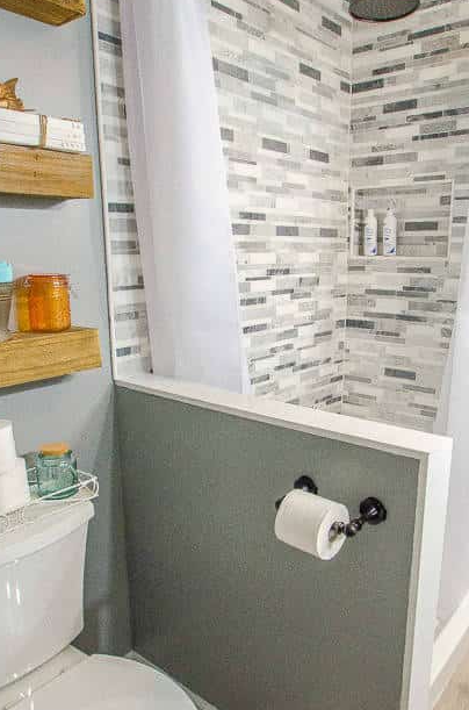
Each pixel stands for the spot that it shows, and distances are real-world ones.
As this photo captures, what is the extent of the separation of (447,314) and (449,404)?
0.48 m

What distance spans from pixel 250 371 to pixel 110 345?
0.67 meters

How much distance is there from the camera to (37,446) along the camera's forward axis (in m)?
1.44

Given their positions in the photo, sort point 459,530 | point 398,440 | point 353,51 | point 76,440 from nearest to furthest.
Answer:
point 398,440
point 76,440
point 459,530
point 353,51

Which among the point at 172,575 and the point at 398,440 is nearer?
the point at 398,440

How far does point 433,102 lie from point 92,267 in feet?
5.03

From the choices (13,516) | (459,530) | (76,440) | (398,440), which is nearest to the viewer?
(398,440)

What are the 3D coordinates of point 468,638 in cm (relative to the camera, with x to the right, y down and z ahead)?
(82, 100, 185)

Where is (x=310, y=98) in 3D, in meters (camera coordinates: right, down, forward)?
(0.30, -0.99, 2.18)

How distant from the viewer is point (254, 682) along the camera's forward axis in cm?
143

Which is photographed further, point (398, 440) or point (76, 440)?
point (76, 440)

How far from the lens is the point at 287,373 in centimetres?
226

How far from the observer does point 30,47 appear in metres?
1.35

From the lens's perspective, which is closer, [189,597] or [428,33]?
[189,597]

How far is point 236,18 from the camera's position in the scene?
186 cm

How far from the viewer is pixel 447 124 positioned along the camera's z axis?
215 centimetres

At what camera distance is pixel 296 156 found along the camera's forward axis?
7.04 ft

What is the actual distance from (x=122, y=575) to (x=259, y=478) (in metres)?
0.72

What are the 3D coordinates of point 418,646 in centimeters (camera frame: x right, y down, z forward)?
(39, 61, 111)

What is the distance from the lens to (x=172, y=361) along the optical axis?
5.33ft

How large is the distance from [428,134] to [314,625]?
1.87 m

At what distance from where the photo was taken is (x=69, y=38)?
4.66 feet

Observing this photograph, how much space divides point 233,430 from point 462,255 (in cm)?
114
